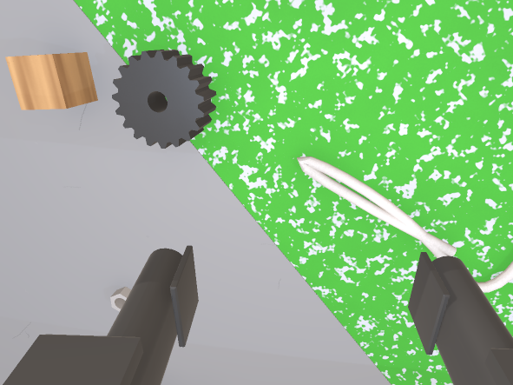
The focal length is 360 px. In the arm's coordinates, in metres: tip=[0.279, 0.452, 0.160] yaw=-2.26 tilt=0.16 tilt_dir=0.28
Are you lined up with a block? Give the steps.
Block: pixel (52, 80)
Spot straight below the gripper: (318, 168)
Error right in the picture: about -0.141 m
Error up in the picture: about 0.047 m
Picture right, in the arm's axes = (cos(yaw), sin(yaw)) = (cos(-2.26), sin(-2.26)) = (-0.636, -0.772)
Picture up, in the arm's axes = (-sin(yaw), cos(yaw)) = (0.772, -0.636)
Move = error right * picture right + error up * picture up = -0.141 * (-0.636, -0.772) + 0.047 * (0.772, -0.636) = (0.126, 0.079) m
New position = tip + move = (0.279, 0.452) + (0.126, 0.079) = (0.405, 0.531) m
Length of the move = sqrt(0.126^2 + 0.079^2) = 0.149 m
Lined up (within 0.02 m)? 0.149 >= 0.02, so no
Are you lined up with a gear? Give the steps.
Gear: pixel (152, 103)
Spot straight below the gripper: (318, 168)
Error right in the picture: about -0.093 m
Error up in the picture: about 0.035 m
Picture right, in the arm's axes = (cos(yaw), sin(yaw)) = (cos(-2.26), sin(-2.26)) = (-0.636, -0.772)
Picture up, in the arm's axes = (-sin(yaw), cos(yaw)) = (0.772, -0.636)
Move = error right * picture right + error up * picture up = -0.093 * (-0.636, -0.772) + 0.035 * (0.772, -0.636) = (0.086, 0.050) m
New position = tip + move = (0.279, 0.452) + (0.086, 0.050) = (0.365, 0.502) m
Length of the move = sqrt(0.086^2 + 0.050^2) = 0.099 m
Lined up (within 0.02 m)? 0.099 >= 0.02, so no
